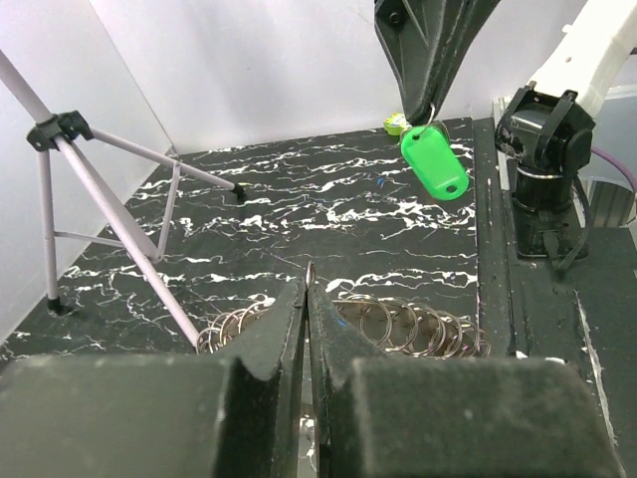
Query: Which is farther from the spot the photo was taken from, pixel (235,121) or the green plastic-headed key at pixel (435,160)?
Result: Looks like pixel (235,121).
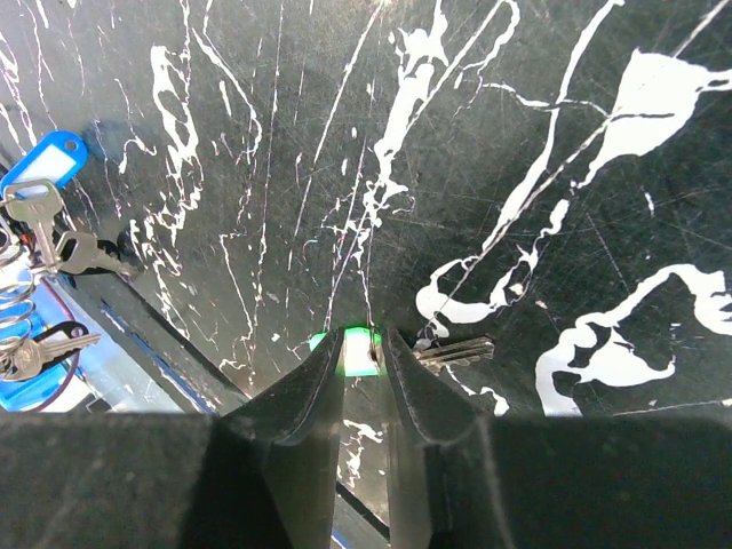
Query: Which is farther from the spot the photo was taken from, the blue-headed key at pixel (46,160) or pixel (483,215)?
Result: Looks like the blue-headed key at pixel (46,160).
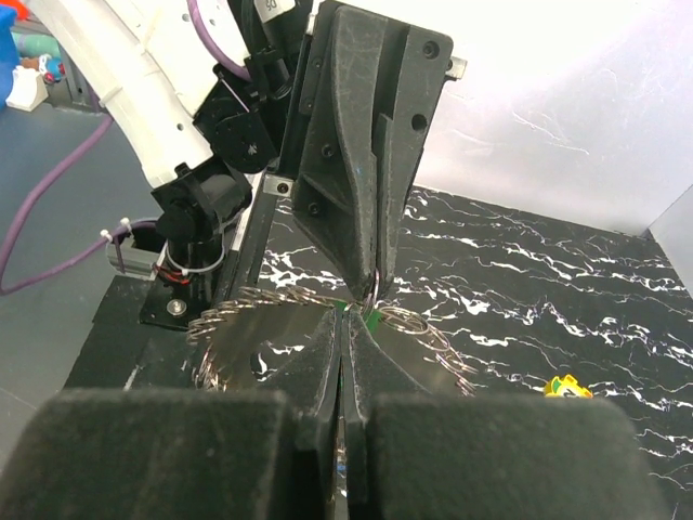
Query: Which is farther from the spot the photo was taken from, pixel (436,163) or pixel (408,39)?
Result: Looks like pixel (436,163).
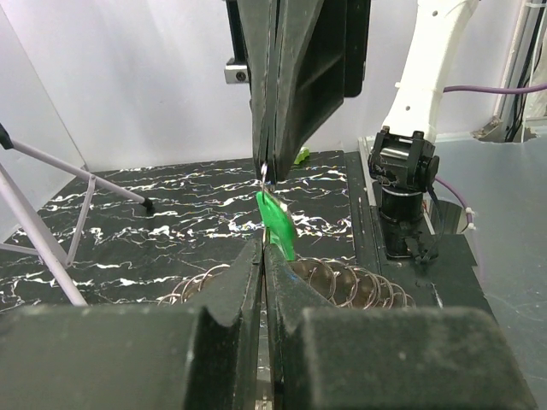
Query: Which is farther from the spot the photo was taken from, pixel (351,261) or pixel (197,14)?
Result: Looks like pixel (197,14).
